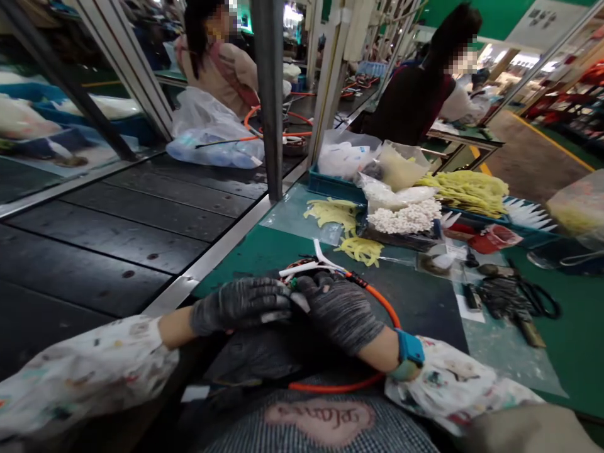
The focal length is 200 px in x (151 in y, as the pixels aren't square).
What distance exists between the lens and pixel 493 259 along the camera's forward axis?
489 mm

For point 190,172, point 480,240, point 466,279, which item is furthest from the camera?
point 190,172

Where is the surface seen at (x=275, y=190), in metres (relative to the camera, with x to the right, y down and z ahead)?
(-0.067, -0.127, 0.524)

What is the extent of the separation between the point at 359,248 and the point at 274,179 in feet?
0.99

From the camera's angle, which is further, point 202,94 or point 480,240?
point 202,94

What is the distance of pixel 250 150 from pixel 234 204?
24.4cm

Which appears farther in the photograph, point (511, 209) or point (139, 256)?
point (511, 209)

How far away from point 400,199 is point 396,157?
0.19 metres

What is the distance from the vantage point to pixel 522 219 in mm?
506

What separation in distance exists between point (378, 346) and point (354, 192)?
0.50 metres

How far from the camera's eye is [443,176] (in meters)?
0.51

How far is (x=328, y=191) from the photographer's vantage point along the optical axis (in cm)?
59.7

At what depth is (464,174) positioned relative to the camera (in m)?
0.51

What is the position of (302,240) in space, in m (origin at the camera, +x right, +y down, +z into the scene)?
(0.003, 0.045, 0.474)

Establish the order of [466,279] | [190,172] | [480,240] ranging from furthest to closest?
[190,172], [480,240], [466,279]

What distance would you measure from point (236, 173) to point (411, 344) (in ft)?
2.29

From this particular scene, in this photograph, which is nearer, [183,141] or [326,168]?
[326,168]

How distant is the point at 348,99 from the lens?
1.52m

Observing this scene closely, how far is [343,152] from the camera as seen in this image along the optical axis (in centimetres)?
50.0

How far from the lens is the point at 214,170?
66.3 cm

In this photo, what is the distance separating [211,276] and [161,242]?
0.526 ft

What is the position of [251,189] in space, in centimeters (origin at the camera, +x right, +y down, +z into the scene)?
(-14.8, -14.6, 60.3)

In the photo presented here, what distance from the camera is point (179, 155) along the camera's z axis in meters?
0.65
